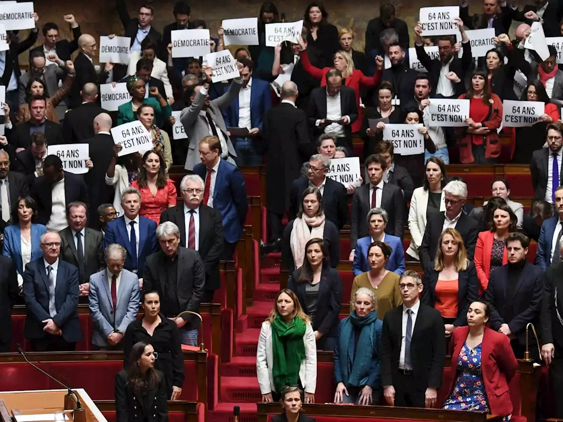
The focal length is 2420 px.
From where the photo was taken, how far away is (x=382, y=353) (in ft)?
49.0

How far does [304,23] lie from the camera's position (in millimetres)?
23891

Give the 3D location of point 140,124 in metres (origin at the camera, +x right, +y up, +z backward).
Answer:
(-1.12, 0.69, -19.22)

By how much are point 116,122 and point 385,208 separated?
4.11 metres

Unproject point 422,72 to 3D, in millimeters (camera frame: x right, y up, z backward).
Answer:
(1288, 1265, -22128)

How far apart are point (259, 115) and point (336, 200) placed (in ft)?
10.6

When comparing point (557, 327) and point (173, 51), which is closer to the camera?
point (557, 327)

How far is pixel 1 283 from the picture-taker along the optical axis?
53.3ft

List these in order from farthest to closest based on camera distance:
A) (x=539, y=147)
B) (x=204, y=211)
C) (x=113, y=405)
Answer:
(x=539, y=147) > (x=204, y=211) > (x=113, y=405)

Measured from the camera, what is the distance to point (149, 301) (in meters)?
15.1

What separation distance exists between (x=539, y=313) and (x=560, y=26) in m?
7.39

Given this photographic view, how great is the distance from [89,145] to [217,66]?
5.76ft

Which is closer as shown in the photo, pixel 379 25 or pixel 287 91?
pixel 287 91

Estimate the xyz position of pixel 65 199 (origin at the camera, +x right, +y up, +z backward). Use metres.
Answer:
(-1.62, 0.09, -18.14)

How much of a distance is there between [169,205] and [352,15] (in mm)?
9434

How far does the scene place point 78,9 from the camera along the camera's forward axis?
91.1 ft

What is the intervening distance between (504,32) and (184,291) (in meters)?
7.94

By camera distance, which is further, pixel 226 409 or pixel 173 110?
pixel 173 110

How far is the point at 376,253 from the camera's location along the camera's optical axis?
1576cm

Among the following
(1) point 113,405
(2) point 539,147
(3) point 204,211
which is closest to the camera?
(1) point 113,405

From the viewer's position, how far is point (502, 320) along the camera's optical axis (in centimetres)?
1591

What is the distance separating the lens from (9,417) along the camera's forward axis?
1065cm

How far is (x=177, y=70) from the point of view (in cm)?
2344
